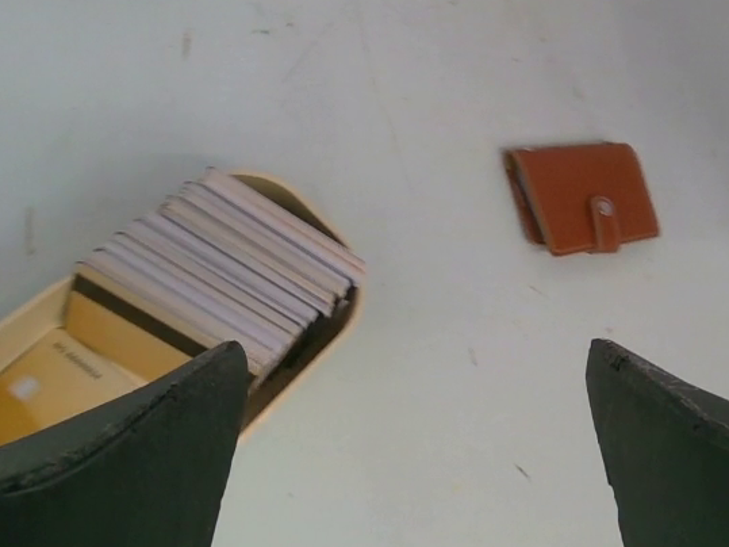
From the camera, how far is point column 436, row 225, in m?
0.363 m
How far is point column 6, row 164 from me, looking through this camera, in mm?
307 mm
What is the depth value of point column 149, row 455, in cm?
9.9 cm
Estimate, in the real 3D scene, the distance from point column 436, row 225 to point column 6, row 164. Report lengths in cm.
23.1 cm
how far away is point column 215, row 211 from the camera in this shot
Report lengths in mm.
267 mm
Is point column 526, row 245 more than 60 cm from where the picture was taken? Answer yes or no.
no
